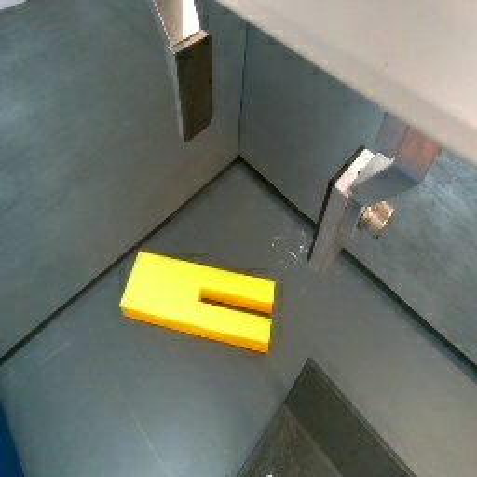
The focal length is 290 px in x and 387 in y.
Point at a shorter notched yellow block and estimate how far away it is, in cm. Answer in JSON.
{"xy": [172, 293], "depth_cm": 29.6}
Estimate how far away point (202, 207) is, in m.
0.38
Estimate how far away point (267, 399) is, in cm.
26.9
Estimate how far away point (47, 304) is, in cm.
29.4
